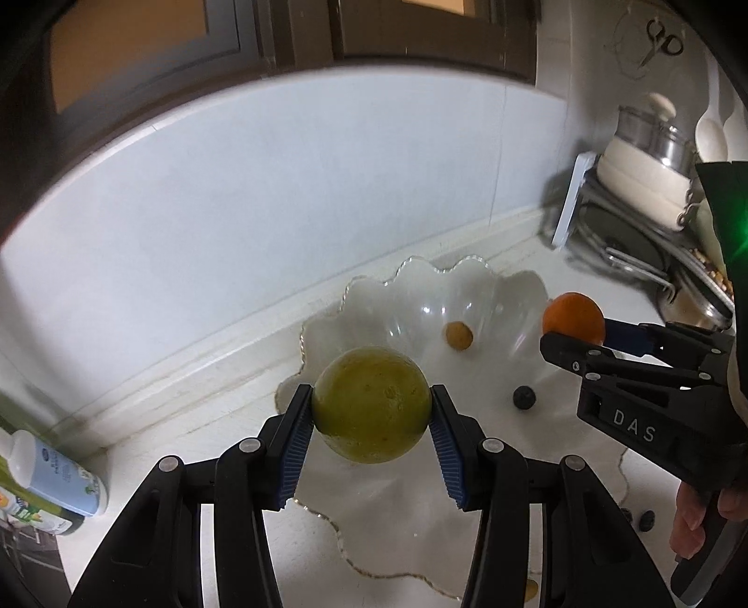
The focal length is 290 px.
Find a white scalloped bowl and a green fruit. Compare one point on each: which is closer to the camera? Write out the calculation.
White scalloped bowl: at (396, 520), depth: about 16.4 cm
Green fruit: at (372, 397), depth: about 9.2 cm
Compare the depths: 9.2 < 16.4
Answer: green fruit
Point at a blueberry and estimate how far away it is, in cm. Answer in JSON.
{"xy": [523, 397], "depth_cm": 22.2}
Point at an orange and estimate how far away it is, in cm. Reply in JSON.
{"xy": [575, 315], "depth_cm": 14.0}
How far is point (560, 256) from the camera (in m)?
0.390
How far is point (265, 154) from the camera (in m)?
0.169
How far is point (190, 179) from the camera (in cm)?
15.0
